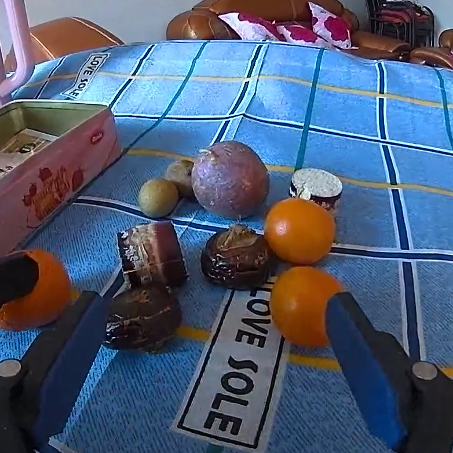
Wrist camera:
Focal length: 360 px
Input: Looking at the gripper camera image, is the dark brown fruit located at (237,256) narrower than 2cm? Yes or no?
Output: no
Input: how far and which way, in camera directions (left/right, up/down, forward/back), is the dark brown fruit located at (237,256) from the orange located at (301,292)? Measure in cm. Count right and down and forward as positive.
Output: (-3, -1, 3)
